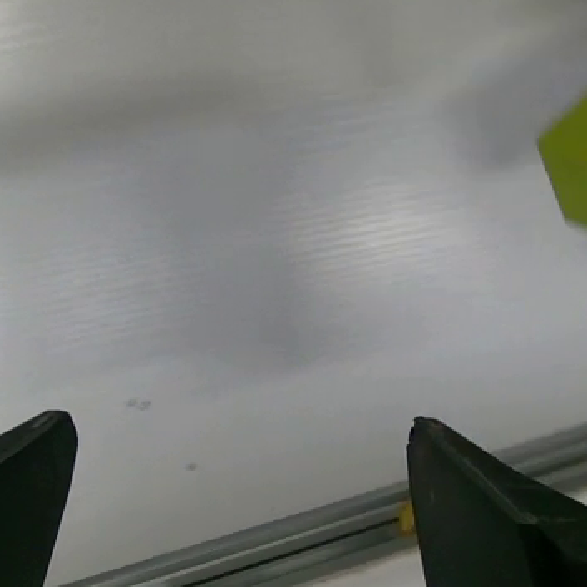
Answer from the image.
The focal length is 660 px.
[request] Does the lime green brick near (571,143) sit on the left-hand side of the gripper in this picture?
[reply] no
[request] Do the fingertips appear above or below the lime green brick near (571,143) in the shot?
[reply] below
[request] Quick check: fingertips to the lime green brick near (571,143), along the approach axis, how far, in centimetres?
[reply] 6.5 cm
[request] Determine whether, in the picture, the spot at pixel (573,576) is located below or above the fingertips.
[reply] below
